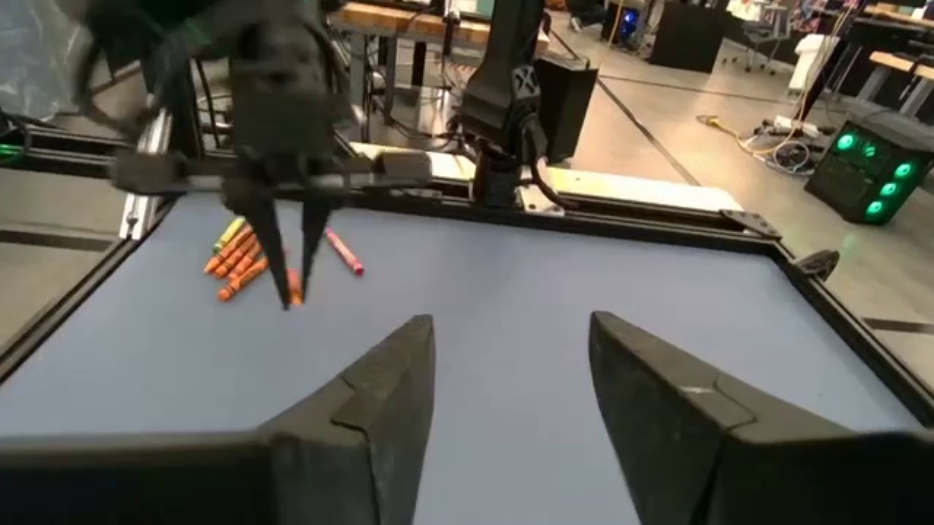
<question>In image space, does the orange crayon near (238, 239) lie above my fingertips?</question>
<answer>yes</answer>
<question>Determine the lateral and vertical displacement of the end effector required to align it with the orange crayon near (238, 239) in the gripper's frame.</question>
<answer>23.1cm to the left and 8.8cm down</answer>
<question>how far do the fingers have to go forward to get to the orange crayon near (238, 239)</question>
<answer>34.2cm</answer>
